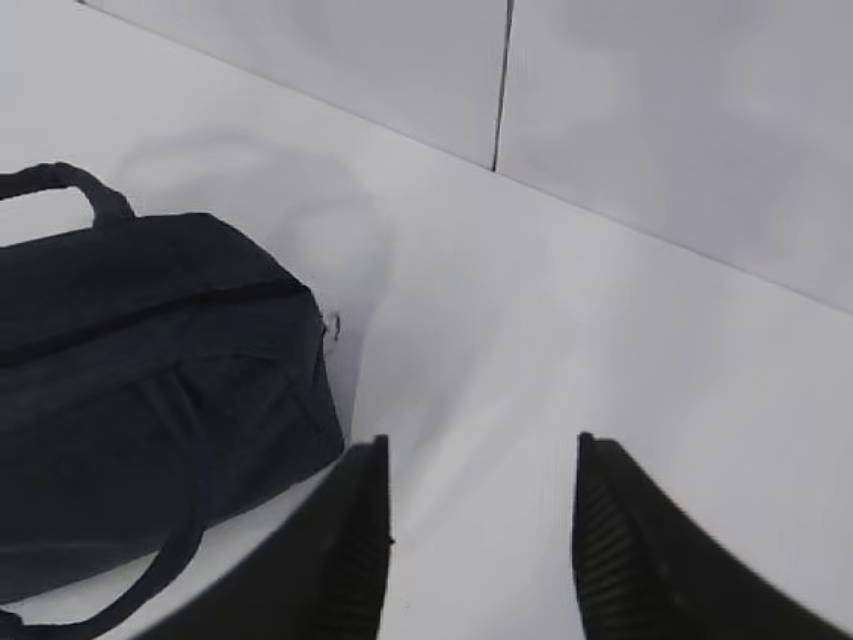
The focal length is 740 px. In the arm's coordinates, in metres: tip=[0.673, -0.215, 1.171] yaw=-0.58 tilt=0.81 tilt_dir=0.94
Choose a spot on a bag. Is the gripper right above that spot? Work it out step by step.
Bag: pixel (166, 400)
Going straight down, the gripper lands at: (436, 594)
Gap right in the image: about -0.127 m
Gap up in the image: about 0.078 m
Image right, in the arm's axes = (cos(yaw), sin(yaw)) = (cos(-0.58), sin(-0.58)) = (0.836, -0.548)
Image up, in the arm's axes = (-sin(yaw), cos(yaw)) = (0.548, 0.836)
Move = gap right * image right + gap up * image up = -0.127 * (0.836, -0.548) + 0.078 * (0.548, 0.836) = (-0.063, 0.135) m
New position = tip + move = (0.673, -0.215) + (-0.063, 0.135) = (0.610, -0.080) m
Length of the move = sqrt((-0.063)^2 + 0.135^2) = 0.149 m
Lined up (within 0.02 m)? 0.149 >= 0.02, so no
